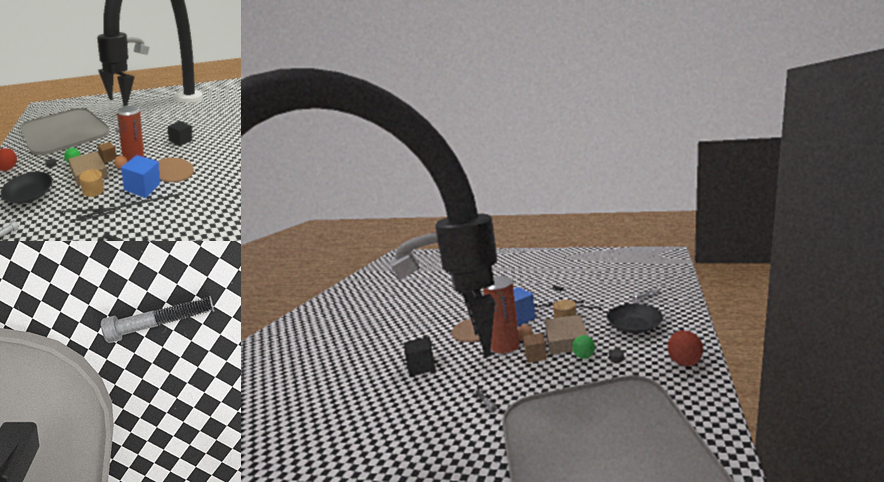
**What is the true 3D distance from the bolt at 152,319 to the point at 162,259?**
2.8 cm

**What's the length of the vector from the point at 130,299 to the point at 182,466?**
10.1 cm

**Of the point at 182,466 and the point at 130,299, which has the smaller depth?**
The point at 130,299

**What's the range from the camera to the bolt at 152,319?**
21.9 cm

**the depth at the point at 162,259?**
21.7 cm

**Is it the case that the point at 56,282 lies farther from the camera than the point at 65,470?**
Nope

**Less than 10 cm from the camera: is that where the point at 76,376 is?**
Nope

**What depth does the camera see the point at 160,430 at?**
25.5 cm

